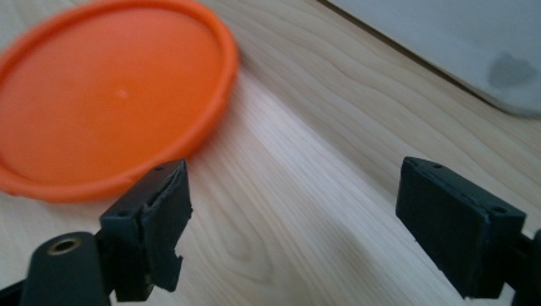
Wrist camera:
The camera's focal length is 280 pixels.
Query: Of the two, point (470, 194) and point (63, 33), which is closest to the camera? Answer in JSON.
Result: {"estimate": "point (470, 194)"}
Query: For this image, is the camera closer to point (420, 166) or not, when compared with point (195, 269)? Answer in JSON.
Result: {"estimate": true}
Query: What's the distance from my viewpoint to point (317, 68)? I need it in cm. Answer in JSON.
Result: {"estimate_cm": 17.5}
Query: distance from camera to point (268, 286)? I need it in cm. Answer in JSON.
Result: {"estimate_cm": 11.8}
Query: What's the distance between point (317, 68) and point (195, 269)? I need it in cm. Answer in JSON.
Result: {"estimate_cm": 13.3}
